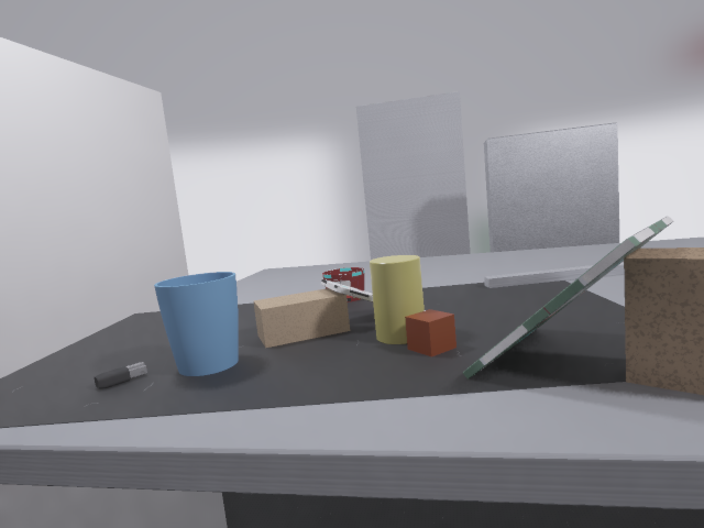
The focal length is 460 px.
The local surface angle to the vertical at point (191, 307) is 5 deg.
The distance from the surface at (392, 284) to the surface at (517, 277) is 28.0 cm.
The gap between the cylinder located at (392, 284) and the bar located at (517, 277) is 20.3 cm.
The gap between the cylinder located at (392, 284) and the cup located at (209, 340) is 12.6 cm.
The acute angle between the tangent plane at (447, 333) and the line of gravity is 0 deg.
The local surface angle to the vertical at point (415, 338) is 0 deg.
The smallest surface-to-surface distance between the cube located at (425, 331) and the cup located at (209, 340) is 15.3 cm.
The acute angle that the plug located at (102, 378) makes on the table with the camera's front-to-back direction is 47 deg.
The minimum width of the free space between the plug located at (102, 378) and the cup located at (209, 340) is 2.5 cm.
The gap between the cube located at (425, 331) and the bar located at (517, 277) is 23.1 cm.
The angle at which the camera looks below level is 8 deg.
